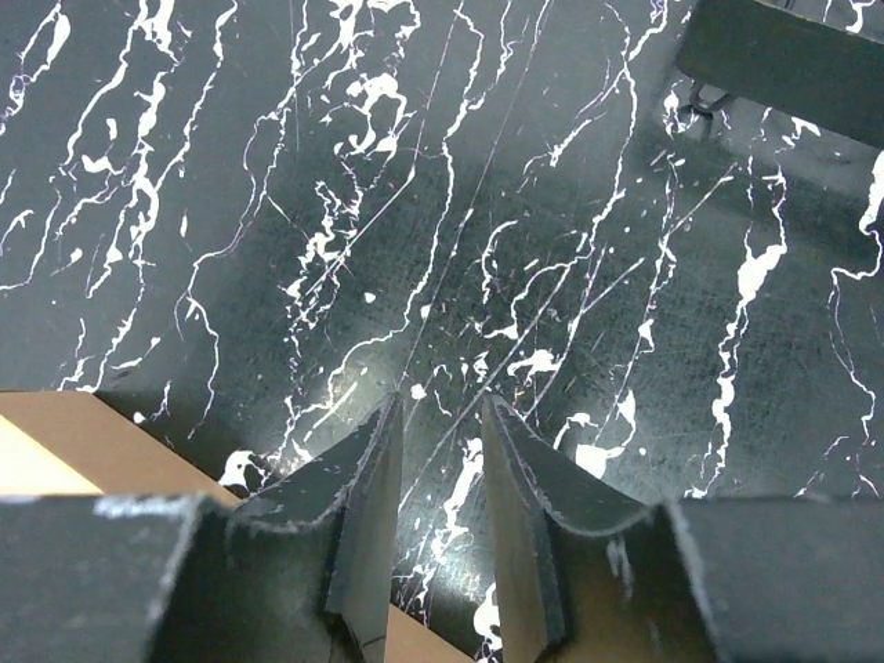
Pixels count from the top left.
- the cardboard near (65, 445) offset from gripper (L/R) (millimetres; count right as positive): -144
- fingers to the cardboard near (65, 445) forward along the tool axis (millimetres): 19
